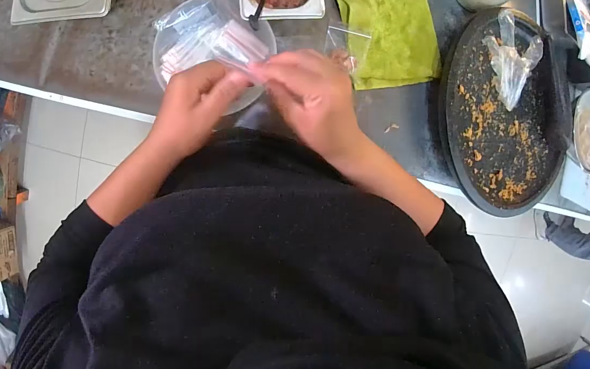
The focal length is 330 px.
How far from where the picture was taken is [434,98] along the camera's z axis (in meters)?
0.54

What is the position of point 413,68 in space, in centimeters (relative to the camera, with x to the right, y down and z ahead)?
(20.4, -18.4, 50.7)

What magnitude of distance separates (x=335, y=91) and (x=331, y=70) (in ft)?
0.08

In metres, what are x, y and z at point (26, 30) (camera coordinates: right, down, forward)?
(-0.466, -0.261, 0.393)

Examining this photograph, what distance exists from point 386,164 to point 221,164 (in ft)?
0.59

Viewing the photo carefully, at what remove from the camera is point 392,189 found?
0.35m

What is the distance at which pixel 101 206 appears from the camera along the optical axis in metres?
0.31

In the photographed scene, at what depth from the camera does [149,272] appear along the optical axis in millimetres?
196

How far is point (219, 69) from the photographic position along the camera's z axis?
0.32 meters

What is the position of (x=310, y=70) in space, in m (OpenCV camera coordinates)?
(0.016, -0.107, 0.301)

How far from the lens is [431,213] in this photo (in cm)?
36.5

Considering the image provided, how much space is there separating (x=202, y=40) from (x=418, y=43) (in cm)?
35.6

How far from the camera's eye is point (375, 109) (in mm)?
529

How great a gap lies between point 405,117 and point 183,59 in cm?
37.0

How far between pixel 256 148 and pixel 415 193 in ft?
0.63

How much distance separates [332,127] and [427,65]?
30.6cm

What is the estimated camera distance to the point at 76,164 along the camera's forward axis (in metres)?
1.24

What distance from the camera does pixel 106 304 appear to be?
18.5 cm
